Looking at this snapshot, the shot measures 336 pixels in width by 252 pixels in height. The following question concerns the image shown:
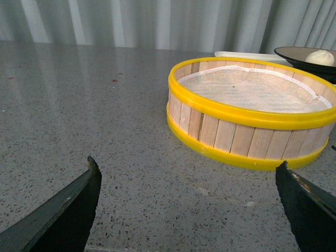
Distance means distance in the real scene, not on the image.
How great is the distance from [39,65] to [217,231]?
55.3 centimetres

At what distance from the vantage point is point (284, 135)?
0.658ft

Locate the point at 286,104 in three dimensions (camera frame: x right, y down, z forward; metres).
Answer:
(0.173, -0.036, 0.304)

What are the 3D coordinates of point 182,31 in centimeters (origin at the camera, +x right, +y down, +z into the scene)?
(5.0, -33.5, 71.8)

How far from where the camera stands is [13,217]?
16.4cm

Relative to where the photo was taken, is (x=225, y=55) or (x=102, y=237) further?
(x=225, y=55)

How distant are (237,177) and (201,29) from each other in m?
0.627

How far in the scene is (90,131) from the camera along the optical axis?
27.1 centimetres

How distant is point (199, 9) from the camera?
0.675m

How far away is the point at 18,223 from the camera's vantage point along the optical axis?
63mm

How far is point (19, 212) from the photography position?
0.168 m

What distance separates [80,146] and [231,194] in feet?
0.568

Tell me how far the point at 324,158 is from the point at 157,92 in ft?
0.893

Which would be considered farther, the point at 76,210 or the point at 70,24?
the point at 70,24

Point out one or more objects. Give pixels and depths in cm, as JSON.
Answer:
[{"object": "basket", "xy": [246, 115], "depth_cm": 19.5}]

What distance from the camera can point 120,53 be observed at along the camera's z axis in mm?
652

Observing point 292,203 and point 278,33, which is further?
point 278,33

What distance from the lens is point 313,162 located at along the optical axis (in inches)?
9.37
